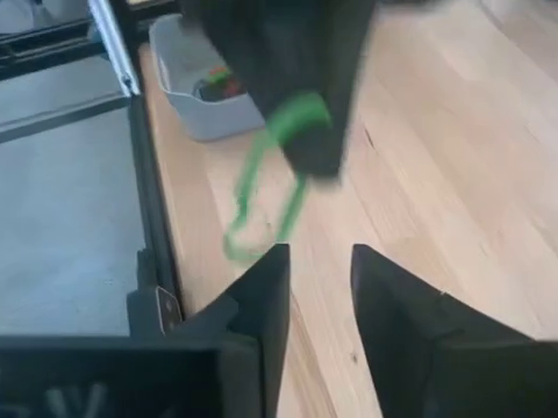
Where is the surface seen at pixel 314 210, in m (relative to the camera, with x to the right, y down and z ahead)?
(0.036, 0.002, 0.385)

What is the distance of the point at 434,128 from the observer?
1.405 ft

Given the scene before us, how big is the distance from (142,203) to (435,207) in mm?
300

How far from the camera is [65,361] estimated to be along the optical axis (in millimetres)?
35

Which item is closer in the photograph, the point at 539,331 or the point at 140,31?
the point at 539,331

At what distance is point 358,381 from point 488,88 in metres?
0.374

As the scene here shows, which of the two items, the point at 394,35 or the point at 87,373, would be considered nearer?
the point at 87,373

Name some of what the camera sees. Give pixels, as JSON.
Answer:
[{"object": "green rubber band", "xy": [266, 174]}]

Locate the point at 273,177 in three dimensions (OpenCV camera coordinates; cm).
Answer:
(-0.6, -3.4, 41.1)

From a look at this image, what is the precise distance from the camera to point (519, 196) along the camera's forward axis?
1.226 feet

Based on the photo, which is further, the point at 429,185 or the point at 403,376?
the point at 429,185

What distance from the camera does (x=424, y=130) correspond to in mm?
427

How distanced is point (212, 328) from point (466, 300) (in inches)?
12.62

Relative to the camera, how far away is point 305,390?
0.982 feet

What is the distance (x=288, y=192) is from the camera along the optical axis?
1.313 feet

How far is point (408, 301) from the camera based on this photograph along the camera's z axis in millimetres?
74

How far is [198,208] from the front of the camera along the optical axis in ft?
1.308

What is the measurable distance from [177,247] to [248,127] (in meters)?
0.156
